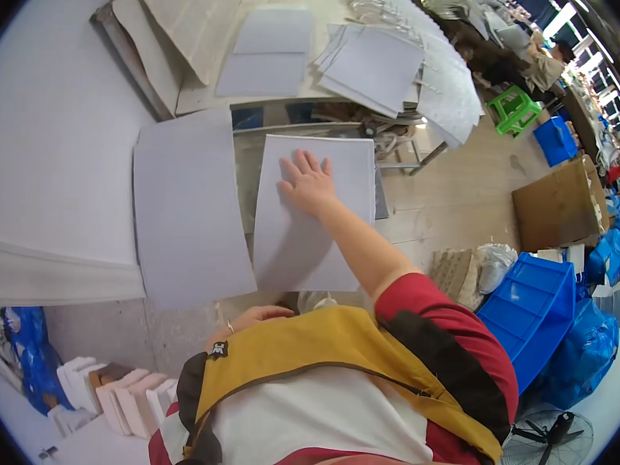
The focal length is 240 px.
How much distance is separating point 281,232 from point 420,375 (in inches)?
15.69

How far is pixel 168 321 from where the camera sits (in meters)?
1.116

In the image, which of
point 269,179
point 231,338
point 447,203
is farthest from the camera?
point 447,203

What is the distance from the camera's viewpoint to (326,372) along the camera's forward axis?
0.698 feet

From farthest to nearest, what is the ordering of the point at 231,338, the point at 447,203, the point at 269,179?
the point at 447,203
the point at 269,179
the point at 231,338

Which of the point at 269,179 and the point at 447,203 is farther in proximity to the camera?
the point at 447,203

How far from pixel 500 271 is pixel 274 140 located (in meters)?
1.273

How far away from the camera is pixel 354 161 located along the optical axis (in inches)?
21.44

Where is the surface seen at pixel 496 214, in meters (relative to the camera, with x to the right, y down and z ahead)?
(1.795, -0.160, 1.768)

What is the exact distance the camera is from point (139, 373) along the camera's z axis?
36.88 inches

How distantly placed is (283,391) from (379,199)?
1.494 ft

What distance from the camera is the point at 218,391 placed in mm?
216

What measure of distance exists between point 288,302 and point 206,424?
3.264ft

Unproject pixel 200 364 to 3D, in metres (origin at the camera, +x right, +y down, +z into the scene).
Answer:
(-0.145, 0.176, 0.256)

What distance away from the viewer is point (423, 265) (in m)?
1.307

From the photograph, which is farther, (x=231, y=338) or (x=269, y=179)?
(x=269, y=179)

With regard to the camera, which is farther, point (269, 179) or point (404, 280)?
point (269, 179)

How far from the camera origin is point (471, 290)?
1029 mm

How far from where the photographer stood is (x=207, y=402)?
0.660ft

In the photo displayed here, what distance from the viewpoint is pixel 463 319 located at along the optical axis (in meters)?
0.207

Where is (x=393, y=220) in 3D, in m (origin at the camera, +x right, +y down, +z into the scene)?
(0.492, -0.072, 1.348)

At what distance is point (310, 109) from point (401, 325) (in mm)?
1172

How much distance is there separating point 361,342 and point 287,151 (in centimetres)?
45.0
